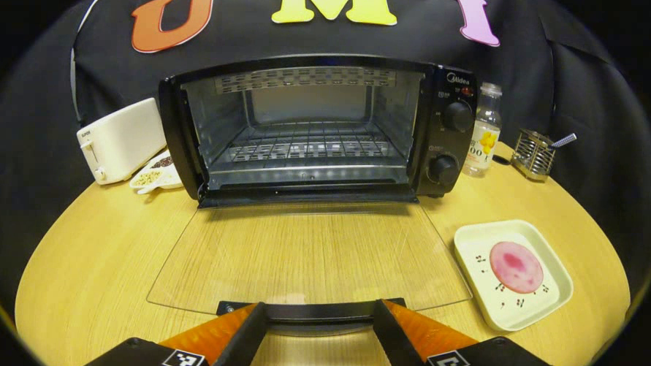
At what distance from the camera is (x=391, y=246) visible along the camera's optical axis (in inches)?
8.62

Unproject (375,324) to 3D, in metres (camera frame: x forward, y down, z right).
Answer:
(0.124, 0.105, 0.034)

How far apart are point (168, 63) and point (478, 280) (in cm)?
80.4

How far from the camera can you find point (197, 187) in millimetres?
257

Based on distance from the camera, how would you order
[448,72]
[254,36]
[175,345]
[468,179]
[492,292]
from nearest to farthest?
1. [175,345]
2. [492,292]
3. [448,72]
4. [468,179]
5. [254,36]

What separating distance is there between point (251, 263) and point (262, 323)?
90 mm

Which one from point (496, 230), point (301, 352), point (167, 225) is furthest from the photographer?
point (167, 225)

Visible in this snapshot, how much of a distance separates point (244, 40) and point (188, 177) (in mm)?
471

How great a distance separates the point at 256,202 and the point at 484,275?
0.873 ft

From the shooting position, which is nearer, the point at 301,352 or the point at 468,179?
the point at 301,352

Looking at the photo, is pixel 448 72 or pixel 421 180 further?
pixel 421 180

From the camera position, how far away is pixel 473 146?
1.039 feet

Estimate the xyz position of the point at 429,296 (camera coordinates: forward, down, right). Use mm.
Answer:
(163, 107, 91)

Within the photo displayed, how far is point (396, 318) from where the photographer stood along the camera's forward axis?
10.5 centimetres

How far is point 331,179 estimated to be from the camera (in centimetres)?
26.8

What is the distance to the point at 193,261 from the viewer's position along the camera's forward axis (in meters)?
0.203

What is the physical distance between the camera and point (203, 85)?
0.225 m

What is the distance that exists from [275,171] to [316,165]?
5.4cm

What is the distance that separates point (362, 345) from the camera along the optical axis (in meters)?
0.129

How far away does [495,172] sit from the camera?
1.181 feet

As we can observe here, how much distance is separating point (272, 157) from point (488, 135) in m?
0.327

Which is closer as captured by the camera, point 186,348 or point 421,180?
point 186,348

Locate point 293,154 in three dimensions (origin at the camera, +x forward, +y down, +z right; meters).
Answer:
(0.321, -0.046, -0.044)
